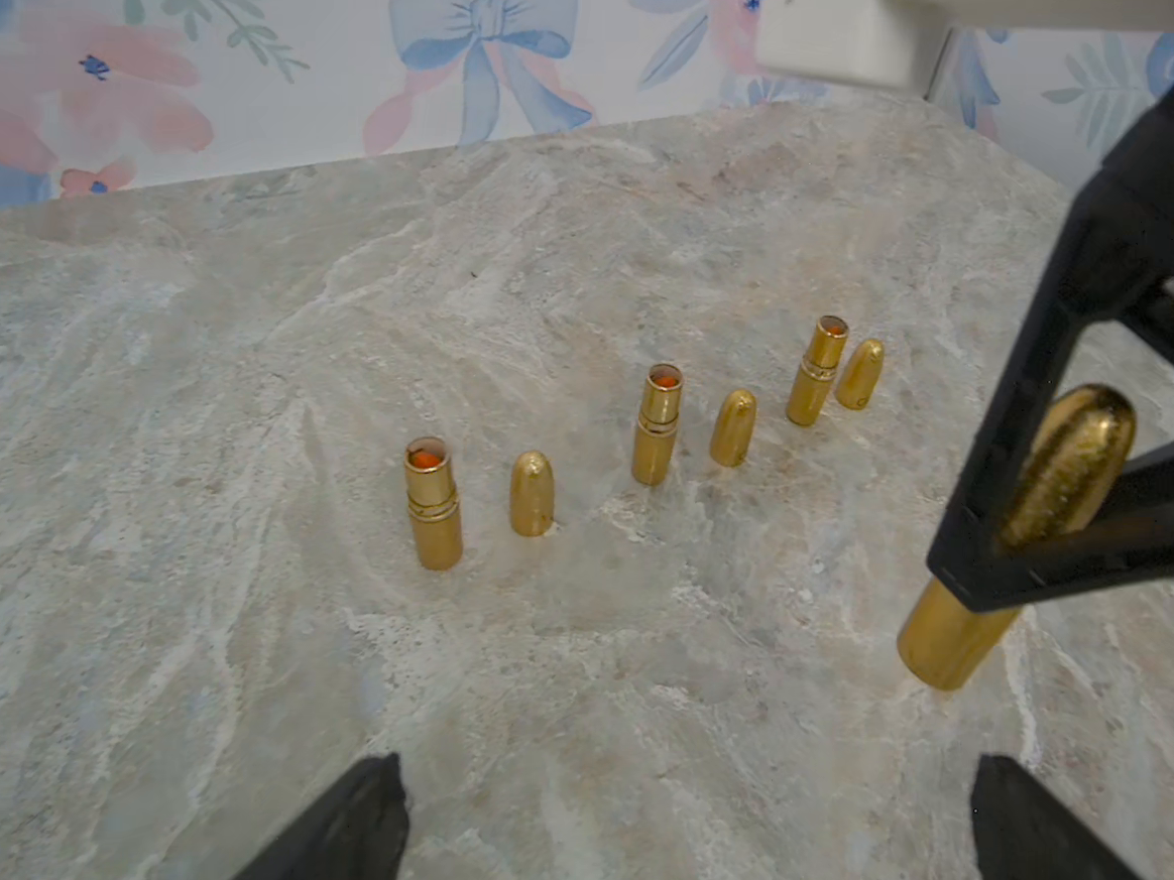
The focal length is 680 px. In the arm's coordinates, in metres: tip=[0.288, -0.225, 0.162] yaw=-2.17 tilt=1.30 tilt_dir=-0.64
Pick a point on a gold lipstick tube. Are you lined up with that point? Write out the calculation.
Gold lipstick tube: at (827, 340)
Going straight down, the gripper lands: below the image
Error right in the image ≈ 0.085 m
Error up in the image ≈ 0.234 m
Image right, in the arm's axes = (cos(yaw), sin(yaw)) = (cos(-2.17), sin(-2.17)) = (-0.564, -0.826)
Image up, in the arm's axes = (-sin(yaw), cos(yaw)) = (0.826, -0.564)
Move = error right · image right + error up · image up = 0.085 · (-0.564, -0.826) + 0.234 · (0.826, -0.564) = (0.145, -0.202) m
Target = tip + move = (0.288, -0.225) + (0.145, -0.202) = (0.433, -0.427) m
Length of the move = √(0.145² + (-0.202)²) = 0.249 m
Lined up (within 0.02 m)? 0.249 ≥ 0.02, so no
